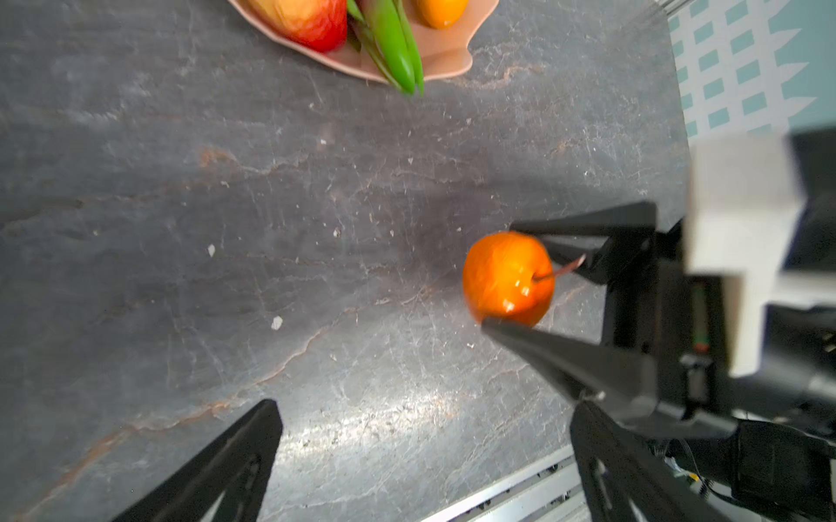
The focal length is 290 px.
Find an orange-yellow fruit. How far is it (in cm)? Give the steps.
Pixel: (506, 259)
Opposite edges: (463, 274), (553, 281)
Size in pixels = √((553 - 463)² + (281 - 274)²) = 90 px
Physical size ≈ 5.3 cm
Depth = focal length · physical size / size in pixels = 290 · 5.3 / 90 = 17.1 cm
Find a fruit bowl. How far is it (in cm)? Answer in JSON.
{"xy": [442, 44], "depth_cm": 24.7}
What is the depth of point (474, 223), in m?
0.294
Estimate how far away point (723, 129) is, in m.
0.591
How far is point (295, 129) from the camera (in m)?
0.221
